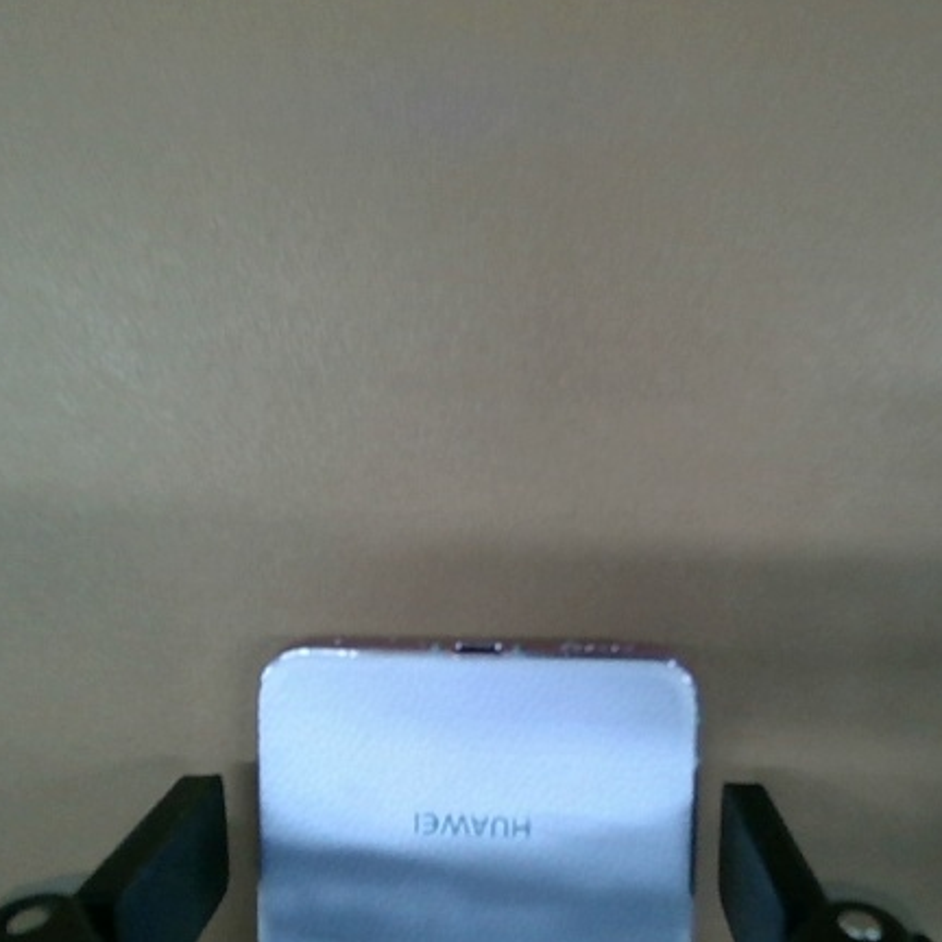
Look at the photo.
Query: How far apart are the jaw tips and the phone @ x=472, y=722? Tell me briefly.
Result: Distance from the claw tips to the phone @ x=472, y=722 is estimated at 3.4 centimetres.
